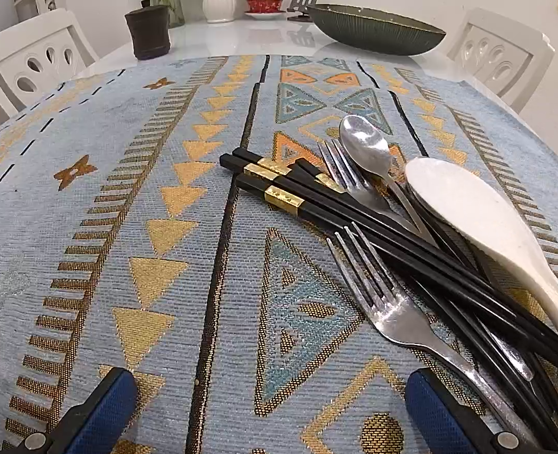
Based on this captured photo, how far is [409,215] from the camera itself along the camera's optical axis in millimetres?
157

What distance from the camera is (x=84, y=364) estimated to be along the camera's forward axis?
0.324 ft

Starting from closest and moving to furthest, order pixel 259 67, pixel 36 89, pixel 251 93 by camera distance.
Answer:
pixel 251 93 → pixel 259 67 → pixel 36 89

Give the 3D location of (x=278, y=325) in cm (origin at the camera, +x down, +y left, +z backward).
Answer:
(3.7, 0.0, -11.5)

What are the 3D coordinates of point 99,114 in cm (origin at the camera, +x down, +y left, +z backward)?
(-12.1, 17.6, -27.0)

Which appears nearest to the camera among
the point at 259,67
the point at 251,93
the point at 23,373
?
the point at 23,373

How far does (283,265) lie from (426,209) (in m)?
0.09

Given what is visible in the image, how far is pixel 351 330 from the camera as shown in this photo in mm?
115

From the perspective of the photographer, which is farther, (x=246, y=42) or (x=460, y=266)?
(x=246, y=42)

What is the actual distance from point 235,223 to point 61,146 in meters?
0.20

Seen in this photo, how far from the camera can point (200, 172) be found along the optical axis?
18.5 cm

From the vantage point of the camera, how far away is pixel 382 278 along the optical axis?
128 millimetres

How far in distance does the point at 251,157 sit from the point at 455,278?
4.83 inches

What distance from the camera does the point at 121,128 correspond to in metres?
0.24

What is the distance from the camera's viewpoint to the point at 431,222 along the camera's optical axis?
0.15 metres

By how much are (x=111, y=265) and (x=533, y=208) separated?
26.6cm

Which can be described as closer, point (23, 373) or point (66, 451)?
point (66, 451)

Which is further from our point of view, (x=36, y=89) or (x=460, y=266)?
(x=36, y=89)

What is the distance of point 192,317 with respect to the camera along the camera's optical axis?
11.6 cm

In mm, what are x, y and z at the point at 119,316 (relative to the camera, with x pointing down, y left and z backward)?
(35, 65, -115)

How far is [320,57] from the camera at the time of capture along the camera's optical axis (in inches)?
16.50

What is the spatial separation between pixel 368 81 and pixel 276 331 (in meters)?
0.32

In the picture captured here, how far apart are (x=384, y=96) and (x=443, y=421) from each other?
0.914 feet
